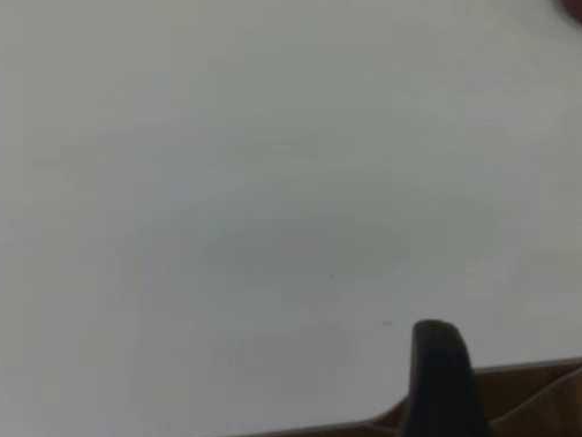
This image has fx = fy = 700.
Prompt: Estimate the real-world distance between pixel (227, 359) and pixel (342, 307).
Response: Estimated: 8.3 centimeters.

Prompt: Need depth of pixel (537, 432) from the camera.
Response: It's roughly 116.7 centimeters from the lens.

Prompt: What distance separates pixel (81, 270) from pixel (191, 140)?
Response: About 12.4 centimeters.

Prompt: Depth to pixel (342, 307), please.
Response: The camera is 47.6 centimeters from pixel (342, 307).

